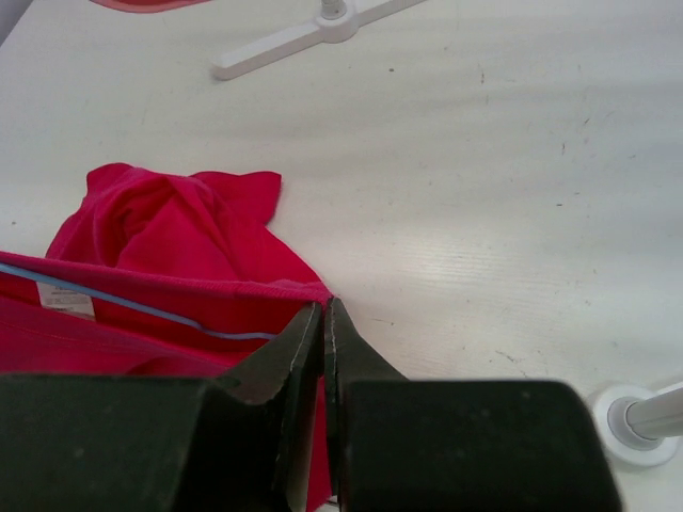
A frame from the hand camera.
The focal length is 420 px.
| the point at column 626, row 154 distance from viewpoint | 41.6 cm |
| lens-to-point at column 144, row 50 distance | 64.5 cm |
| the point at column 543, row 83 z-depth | 47.2 cm |
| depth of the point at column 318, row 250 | 43.9 cm |
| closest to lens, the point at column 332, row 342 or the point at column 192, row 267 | the point at column 332, row 342 |
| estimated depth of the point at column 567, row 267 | 38.1 cm |
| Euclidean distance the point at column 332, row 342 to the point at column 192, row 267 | 32.3 cm |
